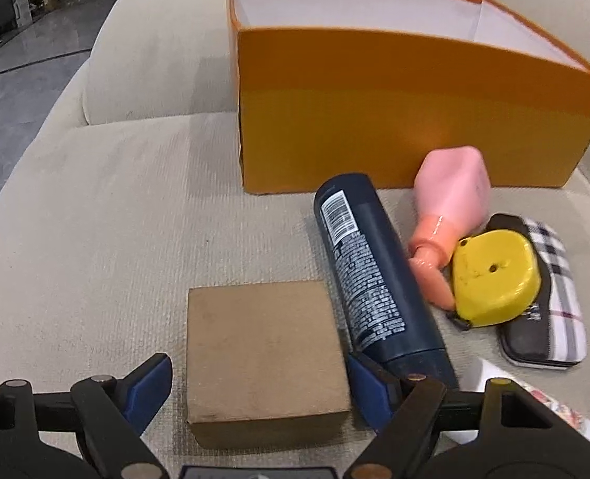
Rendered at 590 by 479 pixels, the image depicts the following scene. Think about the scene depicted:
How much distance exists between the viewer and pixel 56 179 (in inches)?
11.06

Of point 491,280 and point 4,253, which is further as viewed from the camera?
point 4,253

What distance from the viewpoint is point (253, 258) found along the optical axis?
8.88 inches

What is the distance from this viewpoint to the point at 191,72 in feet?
1.27

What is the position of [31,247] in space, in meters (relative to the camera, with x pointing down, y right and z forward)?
(0.002, -0.181, 0.227)

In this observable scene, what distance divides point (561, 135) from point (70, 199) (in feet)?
1.25

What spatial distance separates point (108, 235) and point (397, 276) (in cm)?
18.0

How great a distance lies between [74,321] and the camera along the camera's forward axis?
0.622 ft

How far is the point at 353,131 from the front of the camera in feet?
0.75

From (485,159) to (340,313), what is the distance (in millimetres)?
162

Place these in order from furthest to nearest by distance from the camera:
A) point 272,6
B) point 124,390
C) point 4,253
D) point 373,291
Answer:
point 272,6
point 4,253
point 373,291
point 124,390

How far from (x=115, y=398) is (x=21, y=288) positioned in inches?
6.63

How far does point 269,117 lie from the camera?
0.701 ft

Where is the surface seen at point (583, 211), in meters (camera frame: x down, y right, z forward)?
(-0.031, 0.267, 0.288)

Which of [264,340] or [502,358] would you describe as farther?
[502,358]

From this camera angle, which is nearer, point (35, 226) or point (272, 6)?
point (35, 226)

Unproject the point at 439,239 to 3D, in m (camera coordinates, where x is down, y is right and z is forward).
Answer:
(-0.001, 0.077, 0.201)

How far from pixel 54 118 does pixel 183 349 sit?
375 mm

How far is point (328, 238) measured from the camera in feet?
0.68

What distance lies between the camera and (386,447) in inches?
2.69

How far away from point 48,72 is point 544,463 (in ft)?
6.74

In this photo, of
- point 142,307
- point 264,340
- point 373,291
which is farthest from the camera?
point 142,307

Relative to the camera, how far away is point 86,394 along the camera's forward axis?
82 mm
